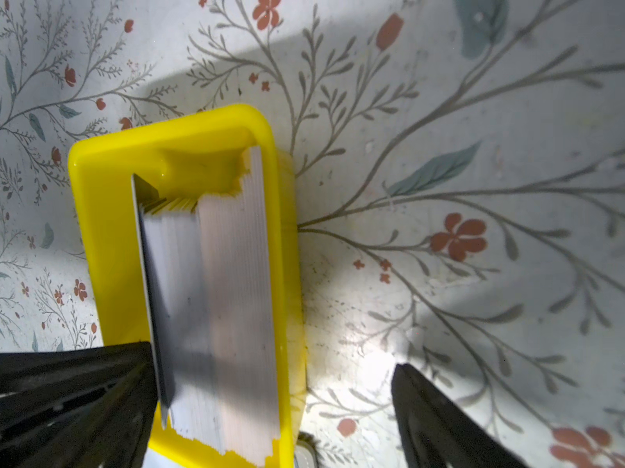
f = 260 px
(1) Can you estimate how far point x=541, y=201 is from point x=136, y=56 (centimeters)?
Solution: The distance from point x=136, y=56 to point x=541, y=201 is 18.1 cm.
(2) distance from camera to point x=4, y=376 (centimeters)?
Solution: The distance between the lens and point x=4, y=376 is 8.4 cm.
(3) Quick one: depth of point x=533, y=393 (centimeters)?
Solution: The camera's distance to point x=533, y=393 comes out to 10.0 cm.
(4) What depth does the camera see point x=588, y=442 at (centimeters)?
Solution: The distance from the camera to point x=588, y=442 is 9.9 cm.
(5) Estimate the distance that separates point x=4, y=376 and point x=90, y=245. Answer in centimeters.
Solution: Taking depth into account, point x=4, y=376 and point x=90, y=245 are 5.2 cm apart.
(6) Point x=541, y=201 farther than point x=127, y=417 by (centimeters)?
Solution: Along the depth axis, point x=541, y=201 lies beyond point x=127, y=417 by 2.0 cm.
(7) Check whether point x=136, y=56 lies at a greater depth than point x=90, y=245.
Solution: Yes
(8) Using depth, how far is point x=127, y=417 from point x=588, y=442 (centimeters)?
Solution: The vector from point x=127, y=417 to point x=588, y=442 has a length of 14.3 cm.
